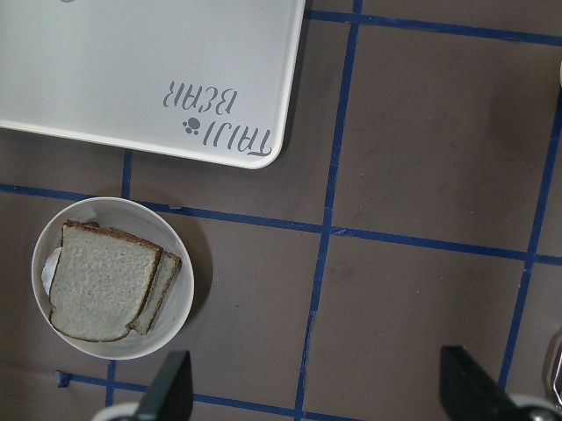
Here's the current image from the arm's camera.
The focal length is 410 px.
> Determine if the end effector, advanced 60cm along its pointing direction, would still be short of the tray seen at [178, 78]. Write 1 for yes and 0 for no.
0
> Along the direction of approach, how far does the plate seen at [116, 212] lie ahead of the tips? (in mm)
330mm
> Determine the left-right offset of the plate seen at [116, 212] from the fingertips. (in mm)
left 212mm
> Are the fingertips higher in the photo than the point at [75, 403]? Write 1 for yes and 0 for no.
1
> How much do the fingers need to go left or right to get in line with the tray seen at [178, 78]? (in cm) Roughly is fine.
left 13cm
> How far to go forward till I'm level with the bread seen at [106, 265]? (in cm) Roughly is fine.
31cm
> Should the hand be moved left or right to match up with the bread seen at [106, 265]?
left
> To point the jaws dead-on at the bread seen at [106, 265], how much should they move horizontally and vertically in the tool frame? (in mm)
left 215mm, down 33mm
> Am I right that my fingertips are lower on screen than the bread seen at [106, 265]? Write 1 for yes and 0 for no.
1
